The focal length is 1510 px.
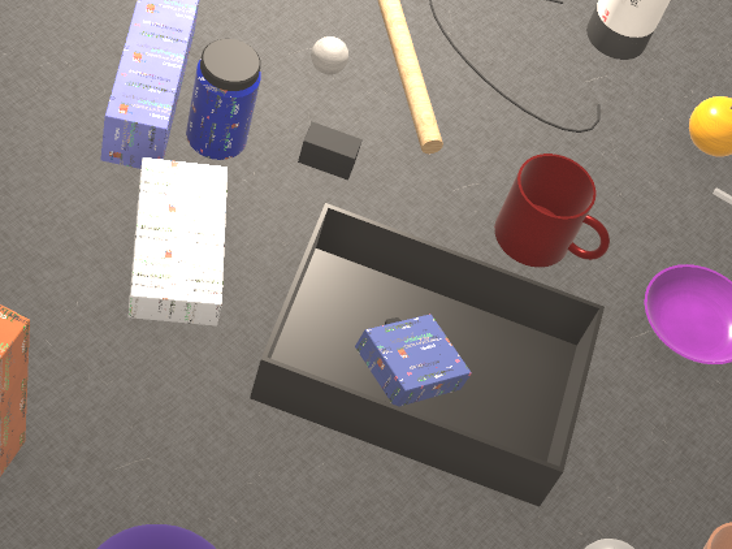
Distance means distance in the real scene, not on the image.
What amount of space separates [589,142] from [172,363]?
0.576 metres

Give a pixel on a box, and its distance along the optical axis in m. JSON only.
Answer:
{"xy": [150, 72], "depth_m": 1.571}

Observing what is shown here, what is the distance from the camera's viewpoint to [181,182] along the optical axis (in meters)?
1.542

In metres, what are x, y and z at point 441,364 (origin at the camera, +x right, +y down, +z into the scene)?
(0.074, 0.089, 1.478)

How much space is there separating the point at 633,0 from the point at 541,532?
657mm

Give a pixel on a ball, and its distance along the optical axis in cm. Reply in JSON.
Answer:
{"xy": [329, 55], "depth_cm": 168.6}

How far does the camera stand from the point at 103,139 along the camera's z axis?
1.558 meters

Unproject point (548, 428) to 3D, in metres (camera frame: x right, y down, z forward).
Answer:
(0.182, 0.154, 1.511)

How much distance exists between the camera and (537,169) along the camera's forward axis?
5.300ft

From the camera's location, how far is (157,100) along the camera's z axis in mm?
1552

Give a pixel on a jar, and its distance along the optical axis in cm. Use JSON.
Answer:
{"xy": [224, 99], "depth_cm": 153.1}

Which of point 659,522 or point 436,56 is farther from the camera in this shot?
point 436,56

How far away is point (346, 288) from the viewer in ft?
5.106

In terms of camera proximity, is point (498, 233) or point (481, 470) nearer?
point (481, 470)

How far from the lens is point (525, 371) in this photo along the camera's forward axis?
154.4 centimetres

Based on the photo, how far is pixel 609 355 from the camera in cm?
158.0

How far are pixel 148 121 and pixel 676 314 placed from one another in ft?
1.956

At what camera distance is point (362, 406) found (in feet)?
4.644

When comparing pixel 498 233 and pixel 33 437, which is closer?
pixel 33 437

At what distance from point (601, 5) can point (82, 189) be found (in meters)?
0.663
